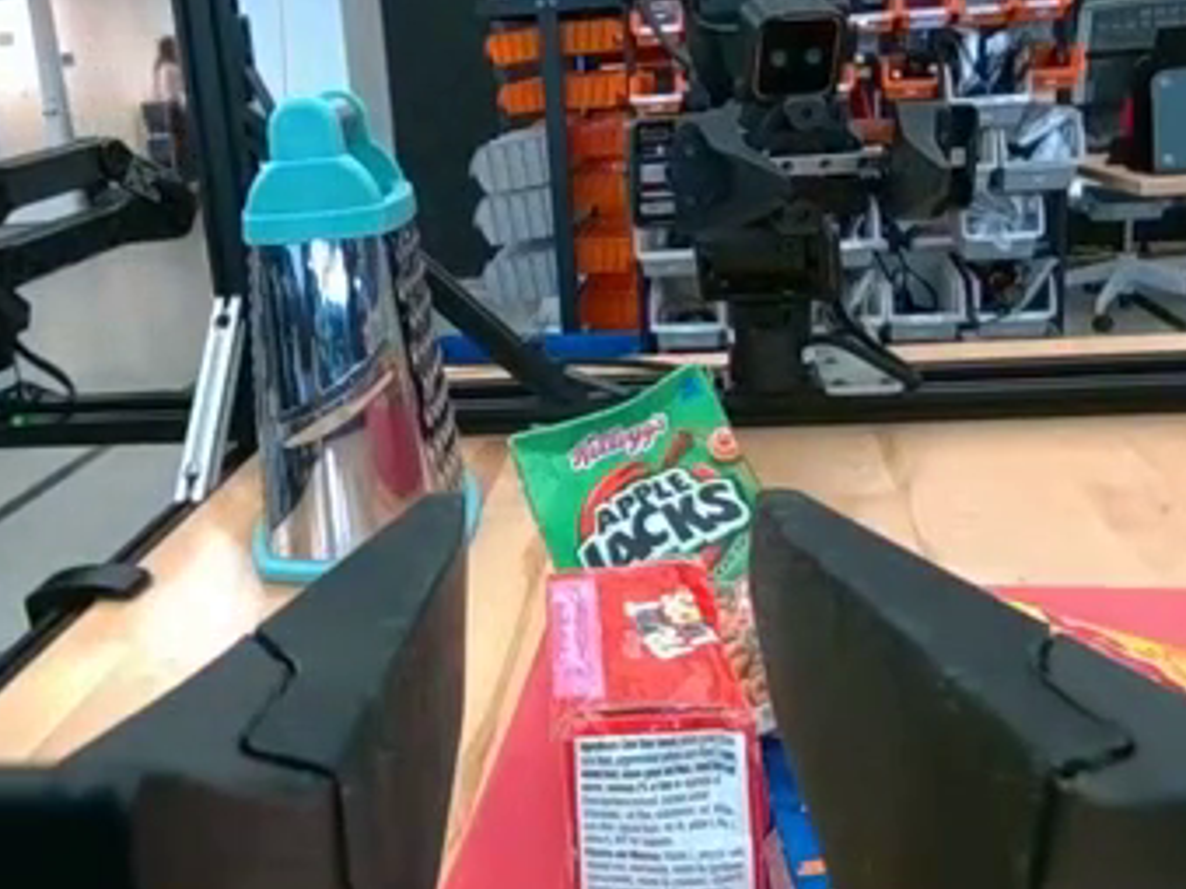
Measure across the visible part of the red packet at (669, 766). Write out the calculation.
Actual span ~ 3.9 cm
Edges: (564, 775), (756, 759)
Span in pixels = sqrt((756 - 564)**2 + (775 - 759)**2) = 193 px
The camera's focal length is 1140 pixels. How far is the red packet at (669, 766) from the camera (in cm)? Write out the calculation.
Distance from the camera = focal length * actual span / span in pixels = 1140 * 3.9 / 193 = 23.0 cm
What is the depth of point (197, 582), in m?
0.60
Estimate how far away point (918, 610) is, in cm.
7.8
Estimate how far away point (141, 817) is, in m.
0.04
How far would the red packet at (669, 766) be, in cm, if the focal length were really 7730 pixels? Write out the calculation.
Distance from the camera = focal length * actual span / span in pixels = 7730 * 3.9 / 193 = 156.2 cm
